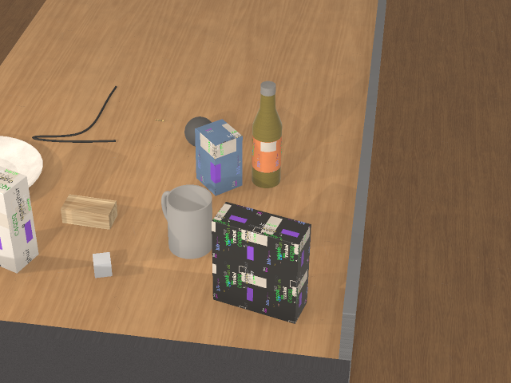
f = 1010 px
**Question:** Is the box at x=260, y=262 set back farther from the camera than the spot at x=223, y=133? Return a boolean.
**Answer:** False

**Question:** Depth estimate for the mug at x=188, y=225, please. Use m. Digits only.
**Answer:** 1.87

**Question:** From this vantage point, how far off is the spot at x=104, y=103? Use m. Digits only.
**Answer:** 2.35

**Question:** Next: the spot at x=54, y=137 or the spot at x=510, y=139, which is closer to the camera?
**Answer:** spot at x=54, y=137

**Question:** I'd like the distance from the camera to the spot at x=234, y=191. Use m. Digits only.
**Answer:** 2.10

